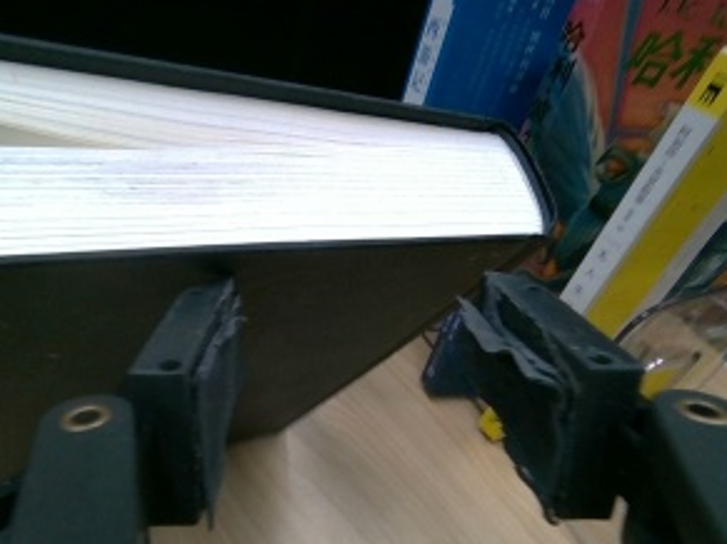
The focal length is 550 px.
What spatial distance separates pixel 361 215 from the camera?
133mm

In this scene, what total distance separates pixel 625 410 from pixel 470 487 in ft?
0.816

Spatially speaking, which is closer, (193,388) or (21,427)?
(193,388)

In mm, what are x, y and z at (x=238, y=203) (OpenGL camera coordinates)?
(-24, 13, -102)

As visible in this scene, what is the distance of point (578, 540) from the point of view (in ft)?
0.958

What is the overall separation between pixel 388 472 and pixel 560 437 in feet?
0.769

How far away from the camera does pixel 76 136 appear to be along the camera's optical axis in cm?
9.4

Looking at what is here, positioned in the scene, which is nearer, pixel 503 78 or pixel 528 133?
pixel 528 133

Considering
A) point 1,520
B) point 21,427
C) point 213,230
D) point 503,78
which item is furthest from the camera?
point 503,78

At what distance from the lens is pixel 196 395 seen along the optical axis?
67mm

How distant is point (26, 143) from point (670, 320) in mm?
291

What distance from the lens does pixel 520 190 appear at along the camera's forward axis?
0.160 meters

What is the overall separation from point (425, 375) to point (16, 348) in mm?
265

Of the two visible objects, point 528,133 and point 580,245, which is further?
point 580,245

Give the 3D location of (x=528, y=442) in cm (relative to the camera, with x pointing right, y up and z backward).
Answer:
(2.4, -2.5, -8.3)

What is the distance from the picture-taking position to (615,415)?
0.073 m

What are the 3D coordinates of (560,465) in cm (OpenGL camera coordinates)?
(2.6, -2.6, -7.5)

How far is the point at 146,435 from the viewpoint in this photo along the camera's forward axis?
0.217 ft

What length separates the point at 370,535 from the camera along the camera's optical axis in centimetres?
26.2

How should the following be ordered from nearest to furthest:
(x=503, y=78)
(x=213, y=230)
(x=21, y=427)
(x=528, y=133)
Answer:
(x=213, y=230), (x=21, y=427), (x=528, y=133), (x=503, y=78)

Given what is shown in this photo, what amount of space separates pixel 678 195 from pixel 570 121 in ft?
0.182

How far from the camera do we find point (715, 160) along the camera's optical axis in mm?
224

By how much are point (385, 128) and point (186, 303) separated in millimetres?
88
